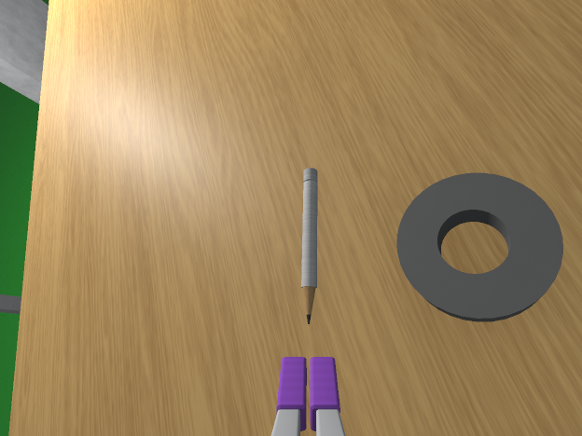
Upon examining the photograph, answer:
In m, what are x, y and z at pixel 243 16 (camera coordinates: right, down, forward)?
(-0.045, -0.192, 0.344)

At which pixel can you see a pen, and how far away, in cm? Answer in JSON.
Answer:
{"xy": [310, 239], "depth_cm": 22.2}

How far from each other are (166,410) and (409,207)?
0.200 meters

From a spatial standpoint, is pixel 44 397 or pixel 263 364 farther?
pixel 44 397

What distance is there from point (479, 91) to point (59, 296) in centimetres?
36.7

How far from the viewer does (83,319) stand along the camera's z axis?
304mm

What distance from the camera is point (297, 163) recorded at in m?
0.258

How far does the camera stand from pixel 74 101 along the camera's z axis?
0.438 metres

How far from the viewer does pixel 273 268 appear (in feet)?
0.780

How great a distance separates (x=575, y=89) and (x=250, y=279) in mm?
218

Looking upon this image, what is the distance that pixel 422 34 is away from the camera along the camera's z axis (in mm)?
246

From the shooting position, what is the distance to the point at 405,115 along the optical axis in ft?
0.757

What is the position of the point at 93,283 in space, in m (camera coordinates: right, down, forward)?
(-0.165, 0.055, 0.313)

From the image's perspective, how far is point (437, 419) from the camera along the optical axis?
0.557 feet

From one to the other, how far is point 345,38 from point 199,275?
0.210 metres

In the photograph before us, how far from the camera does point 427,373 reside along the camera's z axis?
178mm

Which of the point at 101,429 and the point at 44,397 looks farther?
the point at 44,397
